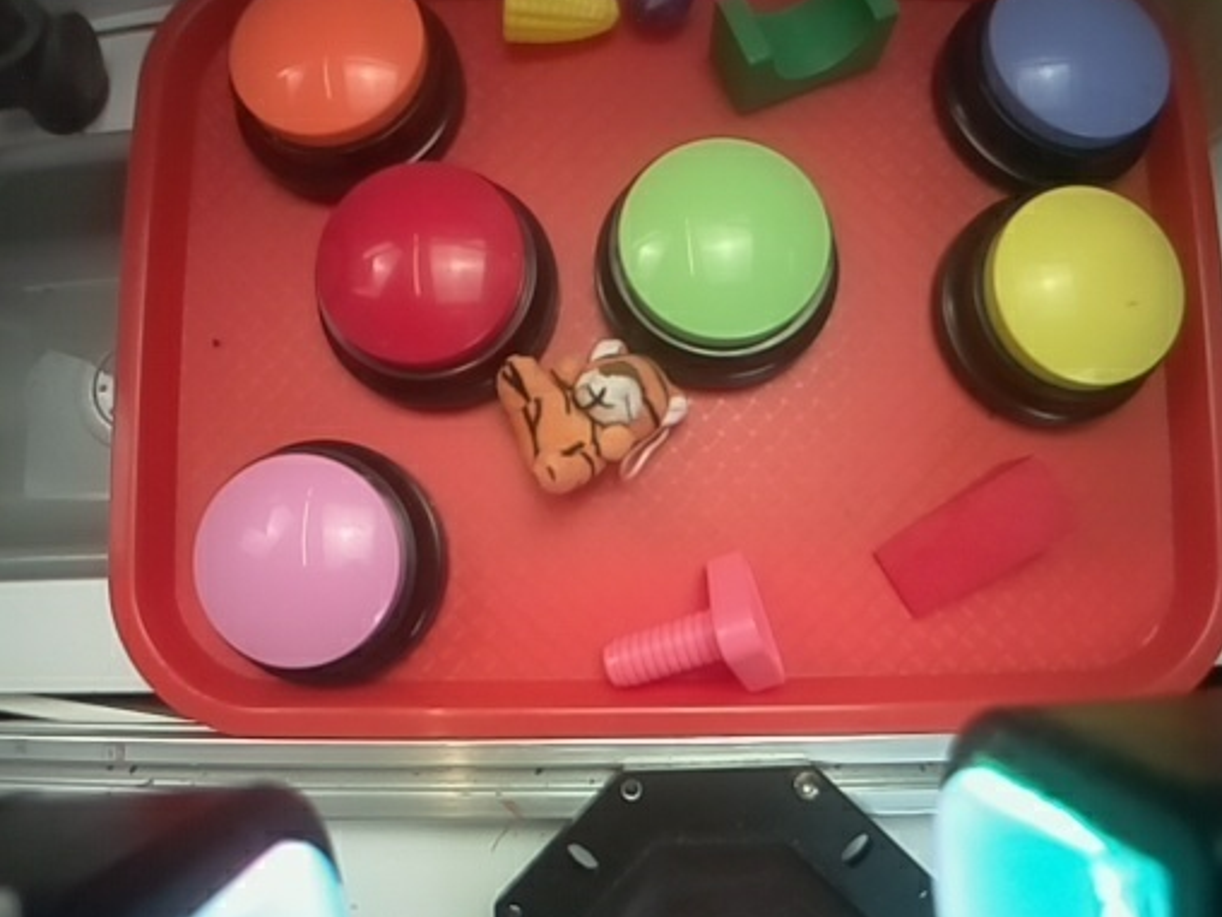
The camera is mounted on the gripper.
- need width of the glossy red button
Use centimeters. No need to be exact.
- 7 cm or so.
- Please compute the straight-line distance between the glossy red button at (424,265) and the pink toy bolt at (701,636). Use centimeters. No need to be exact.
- Estimated: 15 cm.
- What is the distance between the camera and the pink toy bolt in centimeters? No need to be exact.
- 26 cm or so.
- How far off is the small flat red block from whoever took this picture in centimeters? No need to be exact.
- The camera is 28 cm from the small flat red block.
